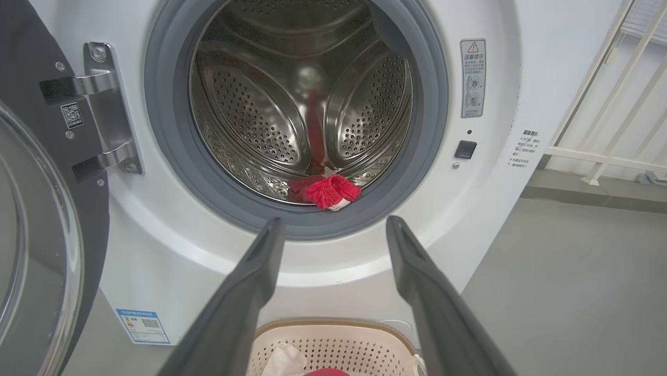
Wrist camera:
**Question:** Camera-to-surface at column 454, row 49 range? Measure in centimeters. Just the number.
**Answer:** 25.7

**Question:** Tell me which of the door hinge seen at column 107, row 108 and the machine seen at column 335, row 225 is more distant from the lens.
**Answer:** machine

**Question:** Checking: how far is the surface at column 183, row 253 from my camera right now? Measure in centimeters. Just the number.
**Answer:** 36.0

